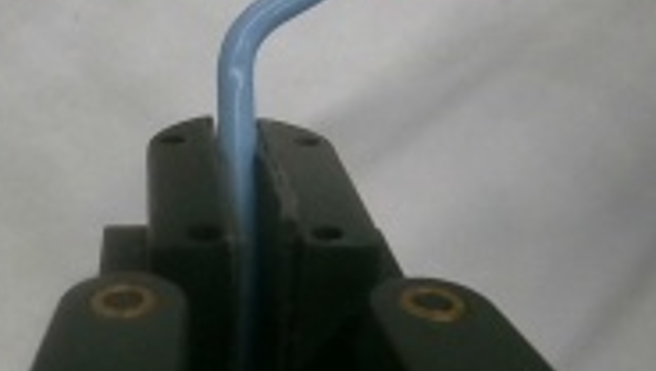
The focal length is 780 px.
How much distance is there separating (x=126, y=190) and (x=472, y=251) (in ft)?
0.221

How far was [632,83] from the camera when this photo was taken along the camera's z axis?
18.5cm

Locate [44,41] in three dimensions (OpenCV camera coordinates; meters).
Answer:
(-0.049, -0.025, 0.130)

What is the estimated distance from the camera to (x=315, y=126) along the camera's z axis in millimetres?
148

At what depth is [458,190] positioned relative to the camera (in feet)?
0.515

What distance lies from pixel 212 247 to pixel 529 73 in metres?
0.113

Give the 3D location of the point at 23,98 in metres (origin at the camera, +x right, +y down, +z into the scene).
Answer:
(-0.051, -0.015, 0.125)

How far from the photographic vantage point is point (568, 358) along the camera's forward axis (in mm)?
156

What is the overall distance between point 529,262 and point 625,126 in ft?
0.137

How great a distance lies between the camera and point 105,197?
0.126 meters

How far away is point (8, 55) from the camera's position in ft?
0.415

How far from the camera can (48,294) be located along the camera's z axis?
11.7 cm

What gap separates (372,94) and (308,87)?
0.044 feet

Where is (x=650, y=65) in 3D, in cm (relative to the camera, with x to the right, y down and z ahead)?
(6.9, -2.6, 18.9)

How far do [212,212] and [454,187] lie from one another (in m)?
0.082

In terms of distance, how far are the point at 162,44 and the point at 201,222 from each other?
6.7cm

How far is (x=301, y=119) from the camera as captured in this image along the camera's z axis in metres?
0.147

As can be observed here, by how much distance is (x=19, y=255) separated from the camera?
4.62 inches
